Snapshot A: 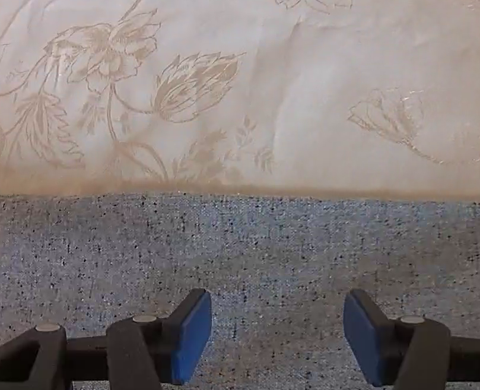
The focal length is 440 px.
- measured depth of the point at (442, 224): 23.7 cm
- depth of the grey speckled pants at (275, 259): 24.7 cm
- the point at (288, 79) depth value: 28.8 cm
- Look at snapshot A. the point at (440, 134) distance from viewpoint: 25.7 cm
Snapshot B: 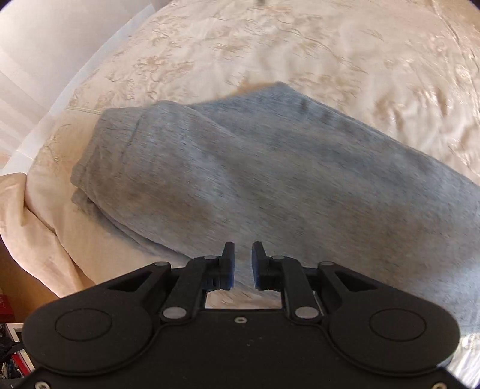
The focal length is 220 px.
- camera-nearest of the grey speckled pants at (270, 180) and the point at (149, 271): the point at (149, 271)
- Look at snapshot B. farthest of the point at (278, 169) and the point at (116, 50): the point at (116, 50)
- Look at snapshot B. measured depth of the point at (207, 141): 25.9 cm
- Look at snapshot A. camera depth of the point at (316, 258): 24.3 cm
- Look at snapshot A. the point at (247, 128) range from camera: 27.9 cm
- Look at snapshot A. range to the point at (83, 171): 28.9 cm
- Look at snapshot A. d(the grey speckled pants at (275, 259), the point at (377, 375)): 14.9 cm
